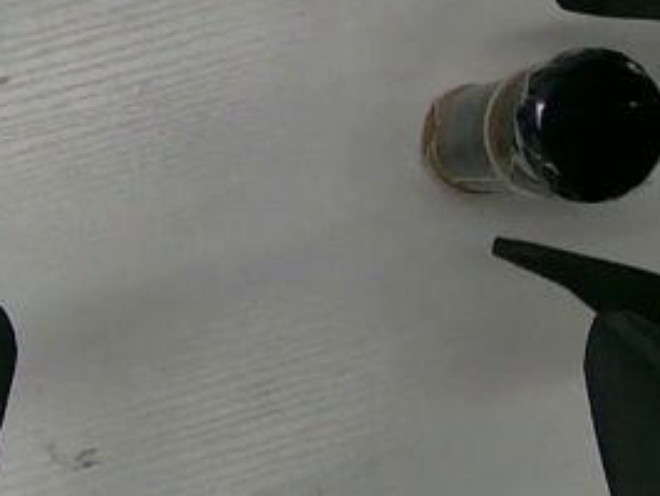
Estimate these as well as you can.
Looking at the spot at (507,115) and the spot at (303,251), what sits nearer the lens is the spot at (507,115).
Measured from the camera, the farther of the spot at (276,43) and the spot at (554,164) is the spot at (276,43).
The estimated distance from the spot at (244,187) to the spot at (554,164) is twelve centimetres.
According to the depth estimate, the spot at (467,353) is thirty-six centimetres from the camera.
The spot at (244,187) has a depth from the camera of thirty-four centimetres.
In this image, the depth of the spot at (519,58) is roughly thirty-five centimetres.
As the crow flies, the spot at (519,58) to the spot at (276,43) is nine centimetres.
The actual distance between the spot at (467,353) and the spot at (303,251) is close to seven centimetres.
